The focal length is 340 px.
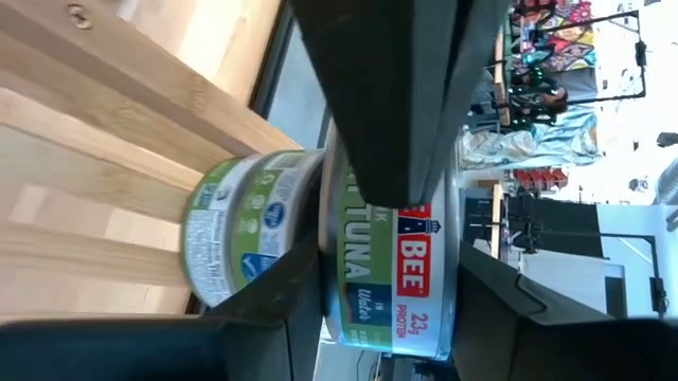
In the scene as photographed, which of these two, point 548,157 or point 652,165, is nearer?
point 652,165

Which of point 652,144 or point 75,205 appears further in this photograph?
point 652,144

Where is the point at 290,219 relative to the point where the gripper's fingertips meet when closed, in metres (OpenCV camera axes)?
(-0.027, -0.007, 0.020)

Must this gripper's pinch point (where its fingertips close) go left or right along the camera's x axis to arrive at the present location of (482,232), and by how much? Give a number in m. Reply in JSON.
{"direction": "right", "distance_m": 1.161}

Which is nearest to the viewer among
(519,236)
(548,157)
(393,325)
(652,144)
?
(393,325)

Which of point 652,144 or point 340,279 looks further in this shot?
point 652,144

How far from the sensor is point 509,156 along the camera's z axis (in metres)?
4.502

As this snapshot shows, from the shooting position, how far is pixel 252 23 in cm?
43.1

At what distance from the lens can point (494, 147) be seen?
450.4 cm

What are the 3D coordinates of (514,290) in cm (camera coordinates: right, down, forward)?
(3.4, 1.9, 6.6)

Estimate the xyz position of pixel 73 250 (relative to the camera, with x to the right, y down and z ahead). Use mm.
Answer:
(-97, 22, 126)

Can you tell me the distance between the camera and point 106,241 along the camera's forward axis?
0.135m

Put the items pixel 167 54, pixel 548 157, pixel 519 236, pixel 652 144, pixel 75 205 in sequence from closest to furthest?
pixel 75 205
pixel 167 54
pixel 519 236
pixel 652 144
pixel 548 157

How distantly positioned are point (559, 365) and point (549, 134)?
4792mm

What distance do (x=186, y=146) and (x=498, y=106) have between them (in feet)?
11.311

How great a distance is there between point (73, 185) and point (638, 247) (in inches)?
161.75

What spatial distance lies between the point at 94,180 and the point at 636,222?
15.187 ft

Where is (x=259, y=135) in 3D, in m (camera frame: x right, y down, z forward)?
(-0.046, -0.032, 0.206)

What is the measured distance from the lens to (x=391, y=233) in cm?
9.0

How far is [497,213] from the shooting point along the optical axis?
2642 millimetres

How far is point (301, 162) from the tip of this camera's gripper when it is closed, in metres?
0.050

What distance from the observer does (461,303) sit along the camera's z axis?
8.0 cm

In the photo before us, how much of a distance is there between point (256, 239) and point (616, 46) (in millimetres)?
4366

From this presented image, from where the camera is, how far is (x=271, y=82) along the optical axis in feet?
1.446

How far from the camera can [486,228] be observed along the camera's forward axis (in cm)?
269.8

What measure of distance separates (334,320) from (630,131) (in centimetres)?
474.9

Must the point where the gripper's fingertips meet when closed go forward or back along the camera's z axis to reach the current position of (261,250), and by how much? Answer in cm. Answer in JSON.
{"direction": "forward", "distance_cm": 2.4}
